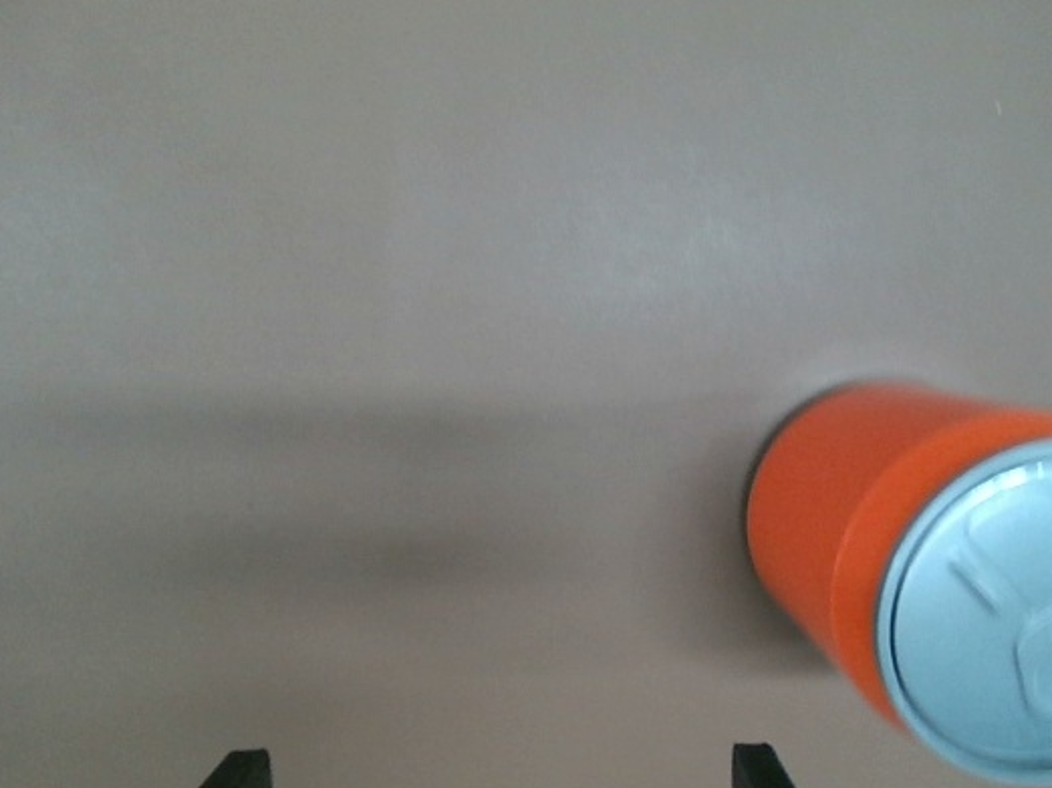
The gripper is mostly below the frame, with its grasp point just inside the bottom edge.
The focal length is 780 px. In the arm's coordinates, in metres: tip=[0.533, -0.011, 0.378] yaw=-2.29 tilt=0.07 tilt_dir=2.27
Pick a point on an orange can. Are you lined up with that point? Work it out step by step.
Orange can: pixel (986, 559)
Going straight down, the gripper lands at: (539, 457)
Error right in the image ≈ 0.204 m
Error up in the image ≈ -0.016 m
Image right, in the arm's axes = (cos(yaw), sin(yaw)) = (cos(-2.29), sin(-2.29)) = (-0.659, -0.752)
Image up, in the arm's axes = (-sin(yaw), cos(yaw)) = (0.752, -0.659)
Move = error right · image right + error up · image up = 0.204 · (-0.659, -0.752) + (-0.016) · (0.752, -0.659) = (-0.146, -0.143) m
Target = tip + move = (0.533, -0.011) + (-0.146, -0.143) = (0.387, -0.154) m
Length of the move = √((-0.146)² + (-0.143)²) = 0.204 m
Lined up (within 0.02 m)? 0.204 ≥ 0.02, so no
